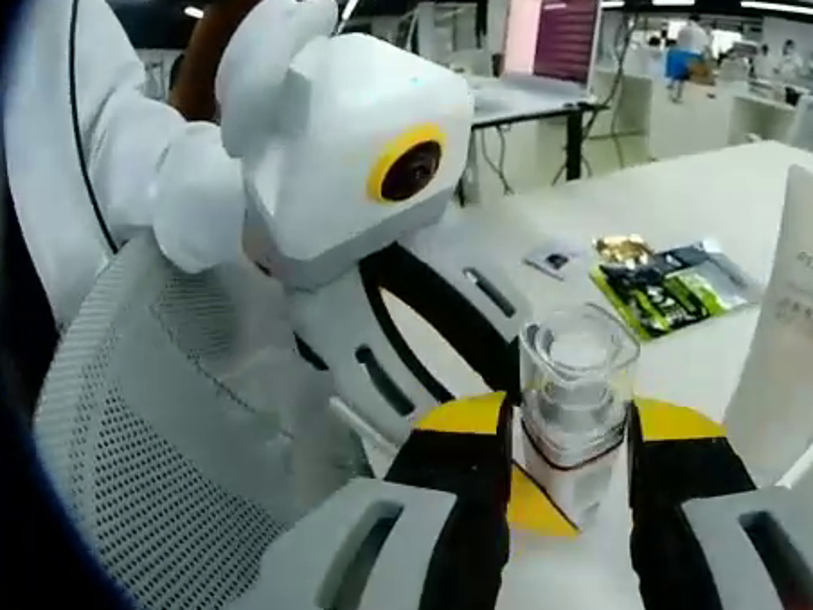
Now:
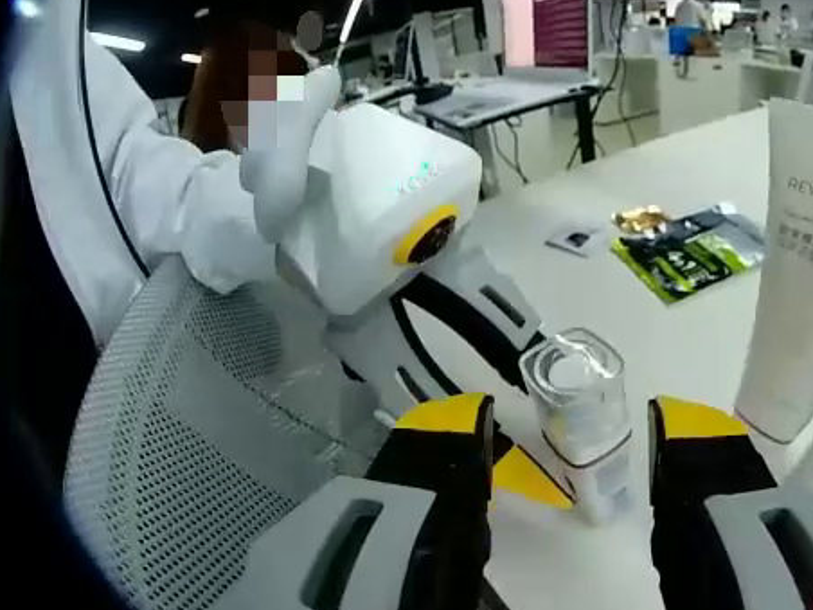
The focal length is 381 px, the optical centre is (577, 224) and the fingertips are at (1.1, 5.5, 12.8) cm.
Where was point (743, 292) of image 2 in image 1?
[720, 338]
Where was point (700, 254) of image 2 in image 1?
[679, 292]
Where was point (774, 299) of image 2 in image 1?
[763, 366]
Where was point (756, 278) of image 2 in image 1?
[740, 333]
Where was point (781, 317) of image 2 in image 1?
[767, 384]
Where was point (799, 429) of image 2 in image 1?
[769, 484]
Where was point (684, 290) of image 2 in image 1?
[660, 328]
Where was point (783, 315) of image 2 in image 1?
[770, 383]
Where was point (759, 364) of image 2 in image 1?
[736, 424]
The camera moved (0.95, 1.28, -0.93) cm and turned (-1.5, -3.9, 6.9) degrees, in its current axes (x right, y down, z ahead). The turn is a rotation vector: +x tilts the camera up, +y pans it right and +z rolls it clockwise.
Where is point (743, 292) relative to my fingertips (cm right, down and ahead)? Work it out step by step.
Same point in image 1: (720, 338)
Lens distortion: too large to triangulate
Depth by eye ≈ 30.8 cm
Right of the camera ≈ 14.5 cm
Down from the camera ≈ 6.0 cm
Offset = (right, down, depth) - fingertips = (14.5, 6.0, 30.8) - (1.1, 5.5, 12.8) = (13.4, 0.5, 18.0) cm
Between the fingers? no
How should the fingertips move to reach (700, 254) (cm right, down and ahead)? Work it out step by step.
Same point in image 1: (679, 292)
Lens distortion: too large to triangulate
Depth by eye ≈ 36.4 cm
Right of the camera ≈ 12.2 cm
Down from the camera ≈ 3.0 cm
Offset = (right, down, depth) - fingertips = (12.2, 3.0, 36.4) - (1.1, 5.5, 12.8) = (11.1, -2.5, 23.6) cm
Between the fingers? no
